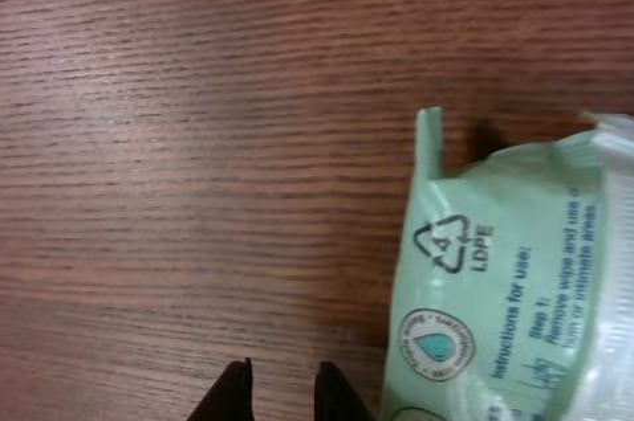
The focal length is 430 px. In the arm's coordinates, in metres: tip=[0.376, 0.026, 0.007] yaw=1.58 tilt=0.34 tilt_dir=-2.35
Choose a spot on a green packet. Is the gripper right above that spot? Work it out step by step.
Green packet: pixel (549, 368)
Where the gripper would land: (300, 342)
Gap right in the image ≈ 0.045 m
Gap up in the image ≈ 0.021 m (as if seen from straight overhead; perspective puts the point's pixel below the landing spot)
Image right, in the arm's axes = (cos(yaw), sin(yaw)) = (cos(1.58), sin(1.58)) = (-0.009, 1.000)
Image up, in the arm's axes = (-sin(yaw), cos(yaw)) = (-1.000, -0.009)
Move = gap right × image right + gap up × image up = 0.045 × (-0.009, 1.000) + 0.021 × (-1.000, -0.009) = (-0.021, 0.045) m
Goal = tip + move = (0.376, 0.026) + (-0.021, 0.045) = (0.355, 0.071) m
Length of the move = √((-0.021)² + 0.045²) = 0.050 m
Lined up (within 0.02 m)? 0.050 ≥ 0.02, so no
